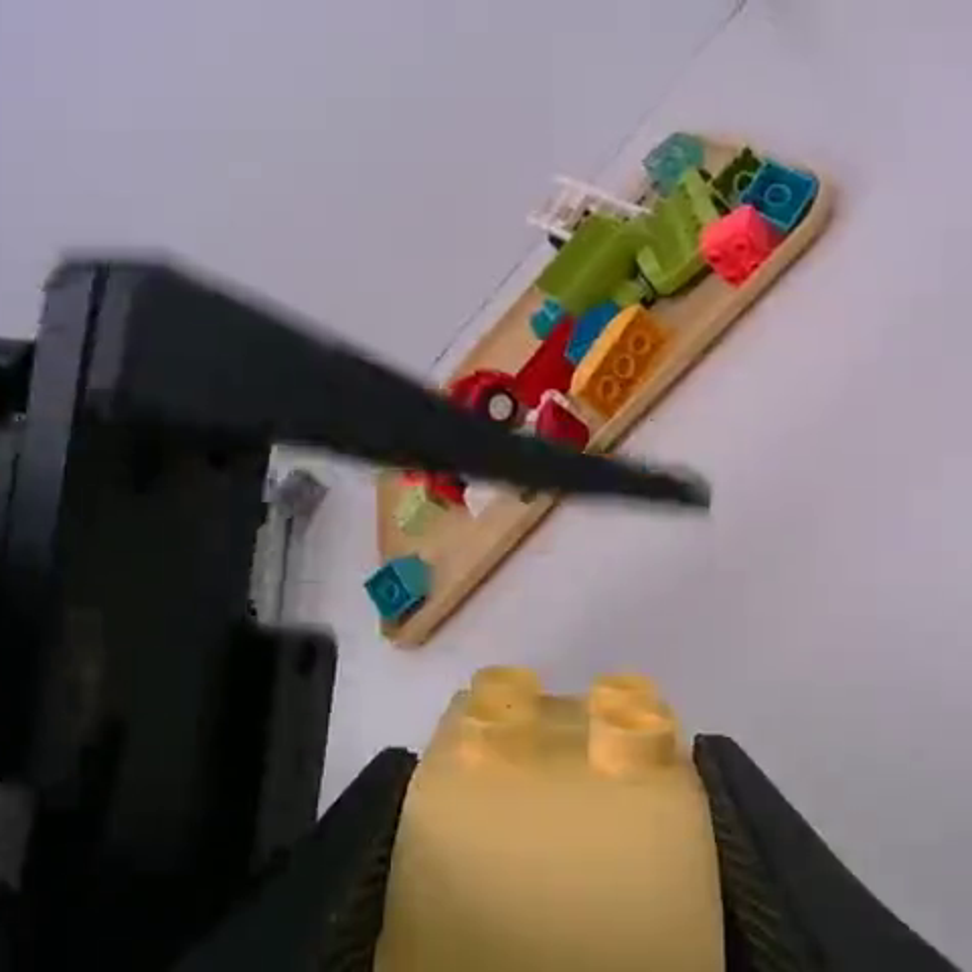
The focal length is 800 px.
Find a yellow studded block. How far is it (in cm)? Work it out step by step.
Position in the image: (622, 355)
Endpoints: (589, 403), (649, 317)
Apparent span = √((649 − 589)² + (403 − 317)²) = 105 px
Physical span ≈ 6.1 cm
Depth = focal length × physical span ÷ apparent span = 800 × 6.1 ÷ 105 = 46.5 cm
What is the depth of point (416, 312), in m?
0.776
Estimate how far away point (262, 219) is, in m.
0.706
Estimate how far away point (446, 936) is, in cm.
7.1
